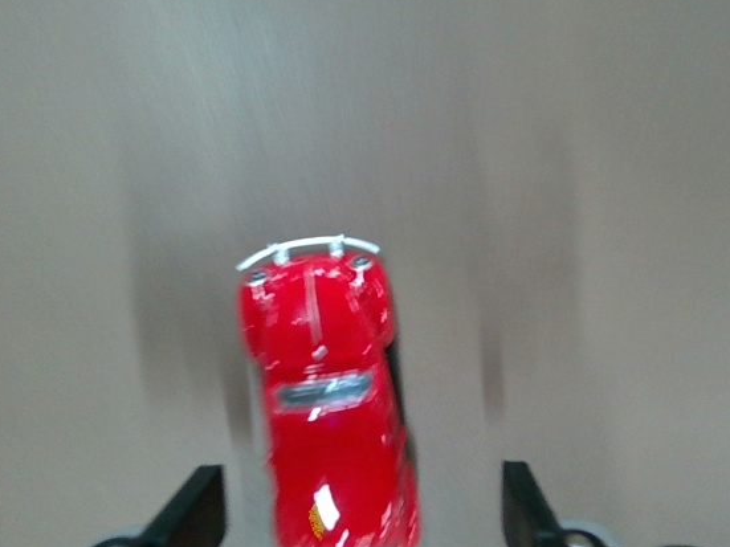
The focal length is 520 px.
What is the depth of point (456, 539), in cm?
18.1
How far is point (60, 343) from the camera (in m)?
0.162
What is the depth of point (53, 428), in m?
0.163
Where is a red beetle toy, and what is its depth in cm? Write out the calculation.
Position in the image: (329, 411)
Edge pixels: (266, 427), (397, 410)
Size in pixels = √((397 − 266)² + (427 − 410)²) = 132 px
Physical size ≈ 4.0 cm
Depth = focal length × physical size / size in pixels = 520 × 4.0 / 132 = 15.8 cm
